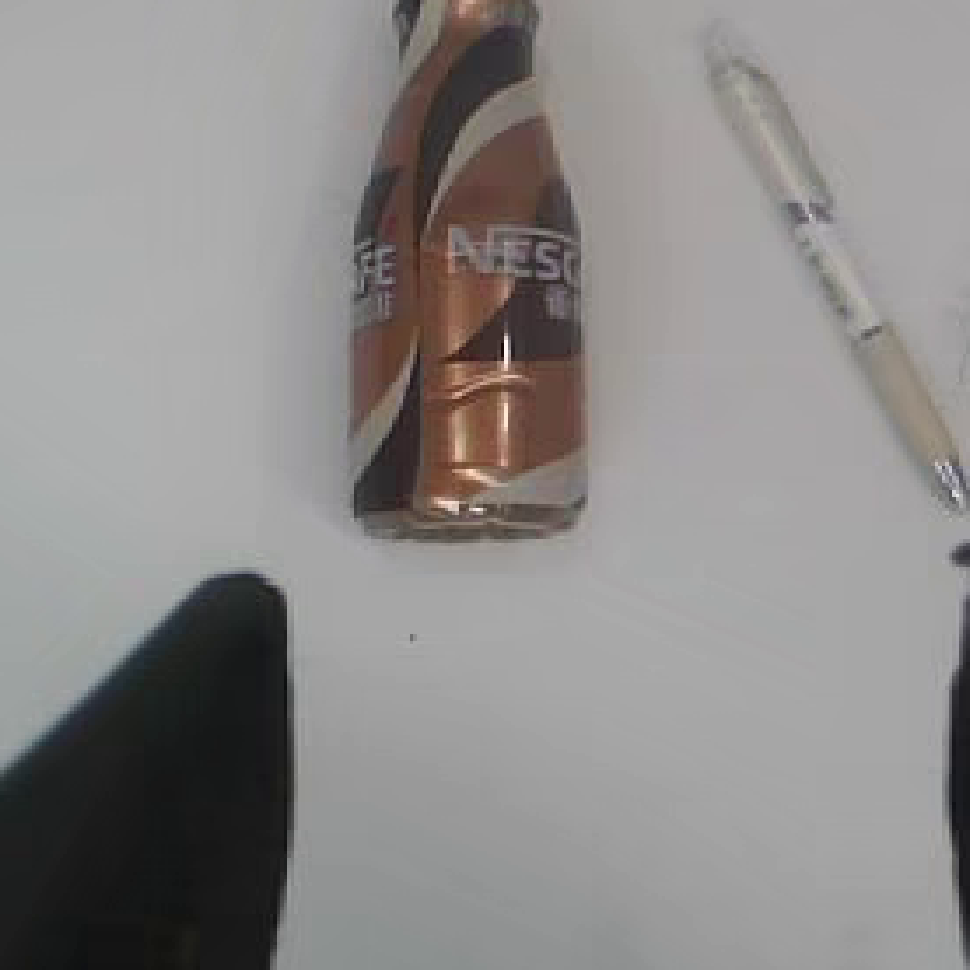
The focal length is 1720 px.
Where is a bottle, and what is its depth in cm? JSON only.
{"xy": [470, 253], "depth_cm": 40.3}
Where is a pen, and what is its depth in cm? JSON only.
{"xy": [751, 103], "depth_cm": 47.2}
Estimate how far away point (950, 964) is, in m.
0.44
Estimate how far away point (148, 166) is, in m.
0.45
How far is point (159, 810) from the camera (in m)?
0.09
